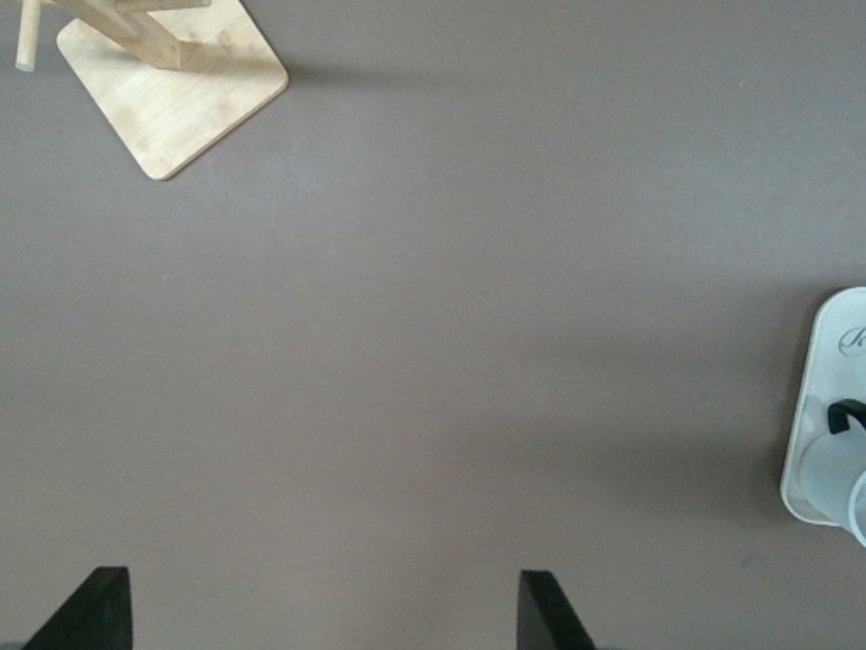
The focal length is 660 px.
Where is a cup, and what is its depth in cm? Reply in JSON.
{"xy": [848, 469], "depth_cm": 54.3}
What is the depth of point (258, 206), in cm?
61.6
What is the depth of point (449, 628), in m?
0.669
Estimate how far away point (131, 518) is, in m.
0.680
